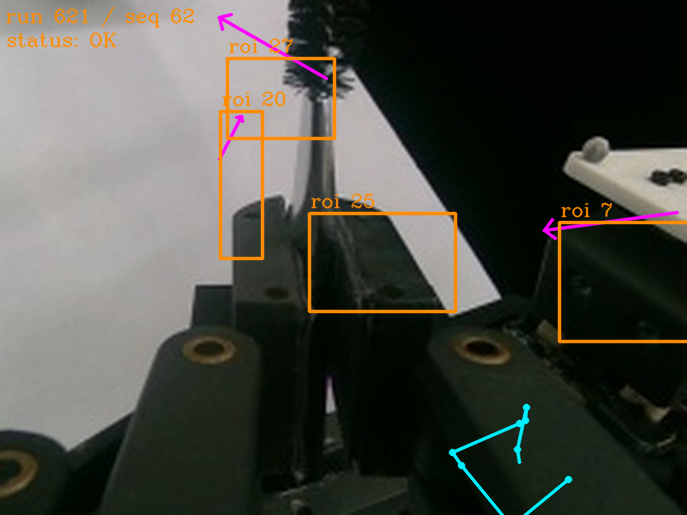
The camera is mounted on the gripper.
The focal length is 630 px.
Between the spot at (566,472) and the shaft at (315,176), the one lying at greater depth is the shaft at (315,176).
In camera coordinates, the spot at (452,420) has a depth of 71 millimetres.
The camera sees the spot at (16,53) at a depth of 226 millimetres.
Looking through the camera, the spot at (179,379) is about 68 millimetres away.
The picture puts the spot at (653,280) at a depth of 157 millimetres.
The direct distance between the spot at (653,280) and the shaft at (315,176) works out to 96 millimetres.
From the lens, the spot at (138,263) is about 234 millimetres away.
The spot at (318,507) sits 116 millimetres from the camera.
